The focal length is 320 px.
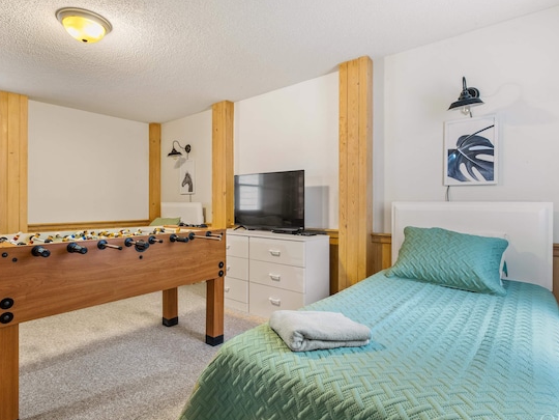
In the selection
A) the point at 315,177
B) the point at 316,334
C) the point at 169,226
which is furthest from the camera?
the point at 315,177

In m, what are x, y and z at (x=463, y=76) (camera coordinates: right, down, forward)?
(1.47, -1.08, 2.62)

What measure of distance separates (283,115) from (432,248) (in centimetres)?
229

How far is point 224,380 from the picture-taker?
118cm

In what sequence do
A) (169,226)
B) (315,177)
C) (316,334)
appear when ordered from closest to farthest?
(316,334), (169,226), (315,177)

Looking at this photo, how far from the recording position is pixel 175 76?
3356 millimetres

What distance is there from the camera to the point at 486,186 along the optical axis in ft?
8.35

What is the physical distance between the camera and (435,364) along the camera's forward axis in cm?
108

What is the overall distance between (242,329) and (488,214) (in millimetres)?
2220

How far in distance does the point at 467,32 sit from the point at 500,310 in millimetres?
2187

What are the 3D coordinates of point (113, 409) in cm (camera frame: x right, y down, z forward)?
(-94, 112, 177)

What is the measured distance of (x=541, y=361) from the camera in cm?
112

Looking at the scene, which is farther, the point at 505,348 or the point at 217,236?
the point at 217,236

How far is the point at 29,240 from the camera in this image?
6.42 feet

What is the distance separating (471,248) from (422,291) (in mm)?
486

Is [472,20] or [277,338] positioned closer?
[277,338]

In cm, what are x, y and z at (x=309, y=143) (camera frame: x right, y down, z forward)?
(32, -74, 355)

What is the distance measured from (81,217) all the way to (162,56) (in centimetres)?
295

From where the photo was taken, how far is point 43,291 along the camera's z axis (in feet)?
5.45

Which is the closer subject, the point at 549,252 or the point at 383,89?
the point at 549,252

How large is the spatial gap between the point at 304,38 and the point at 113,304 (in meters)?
3.45

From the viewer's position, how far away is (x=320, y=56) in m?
2.95

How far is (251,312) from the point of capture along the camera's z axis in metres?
3.33
